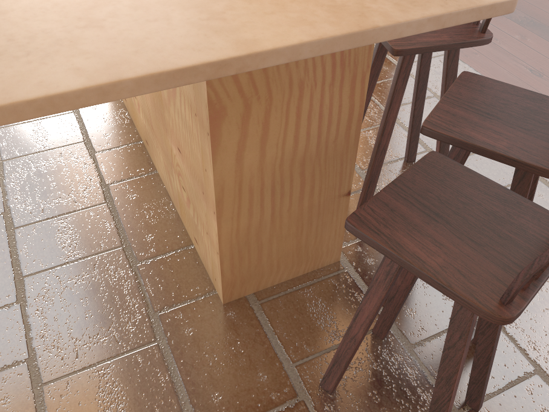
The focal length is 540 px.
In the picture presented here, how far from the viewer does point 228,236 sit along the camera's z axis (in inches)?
73.9

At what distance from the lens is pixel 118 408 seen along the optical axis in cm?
181

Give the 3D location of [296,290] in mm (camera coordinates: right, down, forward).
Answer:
(90, 341, 2183)

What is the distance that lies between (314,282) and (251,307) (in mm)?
283

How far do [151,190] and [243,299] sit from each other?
31.2 inches

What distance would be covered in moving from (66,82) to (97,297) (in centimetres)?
138

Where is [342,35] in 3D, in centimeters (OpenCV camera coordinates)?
(14, -35, 109)

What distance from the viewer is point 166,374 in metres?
1.91

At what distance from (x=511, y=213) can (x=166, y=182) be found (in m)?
1.65

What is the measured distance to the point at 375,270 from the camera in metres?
2.26

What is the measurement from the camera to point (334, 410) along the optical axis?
182 centimetres

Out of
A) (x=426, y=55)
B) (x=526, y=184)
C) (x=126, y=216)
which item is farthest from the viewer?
(x=126, y=216)

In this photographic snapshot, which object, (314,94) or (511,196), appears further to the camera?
(314,94)

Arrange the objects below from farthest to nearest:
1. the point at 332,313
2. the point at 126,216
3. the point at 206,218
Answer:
the point at 126,216 → the point at 332,313 → the point at 206,218

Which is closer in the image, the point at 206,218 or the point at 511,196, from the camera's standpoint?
the point at 511,196

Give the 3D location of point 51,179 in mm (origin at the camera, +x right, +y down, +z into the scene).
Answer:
(-1093, -127, 2634)

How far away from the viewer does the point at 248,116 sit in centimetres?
157

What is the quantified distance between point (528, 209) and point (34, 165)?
232cm

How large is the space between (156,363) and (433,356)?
1.01m

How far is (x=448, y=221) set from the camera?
1275 millimetres

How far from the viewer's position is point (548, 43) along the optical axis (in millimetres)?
3793

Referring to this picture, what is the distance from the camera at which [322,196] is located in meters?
1.96

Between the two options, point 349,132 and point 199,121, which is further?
point 349,132
